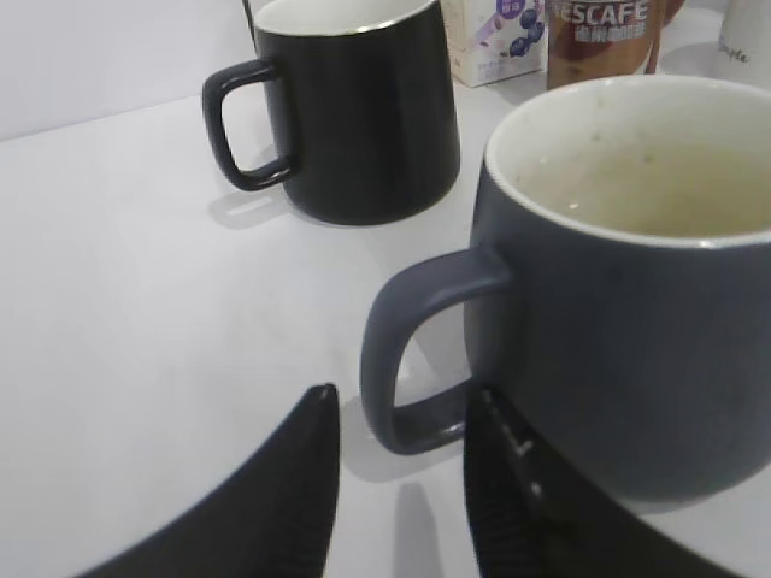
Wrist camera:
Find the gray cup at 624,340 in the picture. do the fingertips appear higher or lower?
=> The fingertips are lower in the picture.
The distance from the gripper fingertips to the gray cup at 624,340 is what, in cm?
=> 5 cm.
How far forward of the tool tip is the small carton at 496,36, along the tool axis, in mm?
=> Around 301 mm to go.
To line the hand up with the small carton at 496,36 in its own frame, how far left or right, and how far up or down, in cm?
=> Move 7 cm to the right and 7 cm up.
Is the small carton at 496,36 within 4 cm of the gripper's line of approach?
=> no
